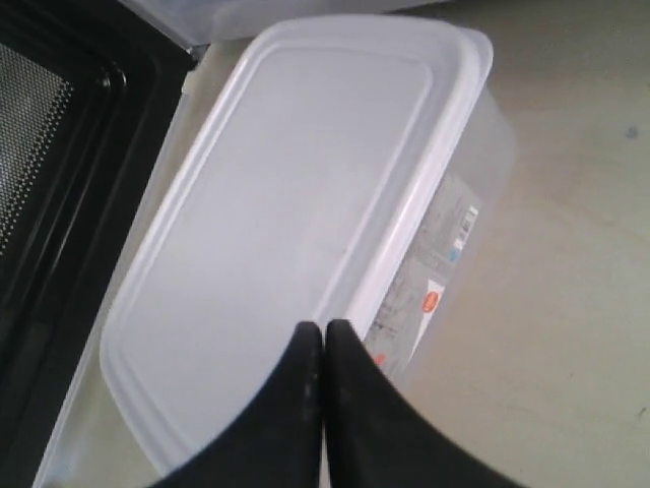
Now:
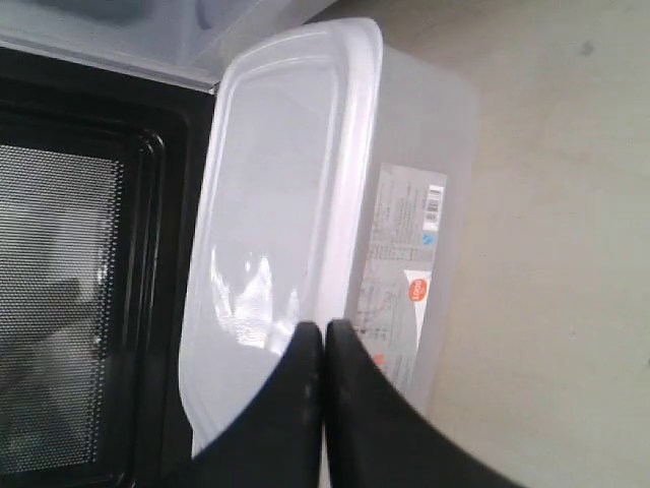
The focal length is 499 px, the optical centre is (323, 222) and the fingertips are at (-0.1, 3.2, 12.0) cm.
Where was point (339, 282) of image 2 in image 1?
[388, 269]
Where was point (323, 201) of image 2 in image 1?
[384, 189]
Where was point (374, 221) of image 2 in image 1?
[426, 221]
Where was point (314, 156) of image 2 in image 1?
[382, 142]
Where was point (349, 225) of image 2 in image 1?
[413, 219]
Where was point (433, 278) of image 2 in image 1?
[443, 294]
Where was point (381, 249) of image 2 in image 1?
[421, 251]
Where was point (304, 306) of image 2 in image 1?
[335, 286]
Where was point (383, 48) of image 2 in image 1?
[491, 62]
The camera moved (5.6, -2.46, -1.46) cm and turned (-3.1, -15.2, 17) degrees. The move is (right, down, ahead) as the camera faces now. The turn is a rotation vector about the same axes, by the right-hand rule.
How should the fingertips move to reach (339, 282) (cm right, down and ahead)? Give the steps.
Same point in image 1: (388, 269)
Lens distortion: small
Without the rotation = (388, 269) rotated by (3.1, 15.2, -17) degrees = (537, 201)
Disparity in x = 537 - 339 = 198 px
Pixels from centre = 537 - 323 = 214 px
Depth = (focal length * move right - pixels from centre * move ahead) / disparity = (499 * 5.6 - 214 * (-1.46)) / 198 = (2794.4 - (-312.44)) / 198 = 3106.84 / 198 = 15.7 cm
Right of the camera = (x - centre x) * depth / focal length = (339 - 323) * 15.7 / 499 = 0.5 cm
Down from the camera = (y - centre y) * depth / focal length = (282 - 222) * 15.7 / 499 = 1.9 cm
From the fingertips = (right, down, depth) - fingertips = (0.5, 1.9, 15.7) - (-0.1, 3.2, 12.0) = (0.6, -1.3, 3.7) cm
If I closed now, would that point be between the fingertips? no
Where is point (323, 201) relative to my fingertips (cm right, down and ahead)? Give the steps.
Same point in image 1: (384, 189)
Lens distortion: small
Without the rotation = (384, 189) rotated by (3.1, 15.2, -17) degrees = (507, 121)
Disparity in x = 507 - 323 = 184 px
Pixels from centre = 507 - 323 = 184 px
Depth = (focal length * move right - pixels from centre * move ahead) / disparity = (499 * 5.6 - 184 * (-1.46)) / 184 = (2794.4 - (-268.64)) / 184 = 3063.04 / 184 = 16.6 cm
Right of the camera = (x - centre x) * depth / focal length = (323 - 323) * 16.6 / 499 = 0.0 cm
Down from the camera = (y - centre y) * depth / focal length = (201 - 222) * 16.6 / 499 = -0.7 cm
From the fingertips = (right, down, depth) - fingertips = (0.0, -0.7, 16.6) - (-0.1, 3.2, 12.0) = (0.1, -3.9, 4.6) cm
If I closed now, would that point be between the fingertips? no
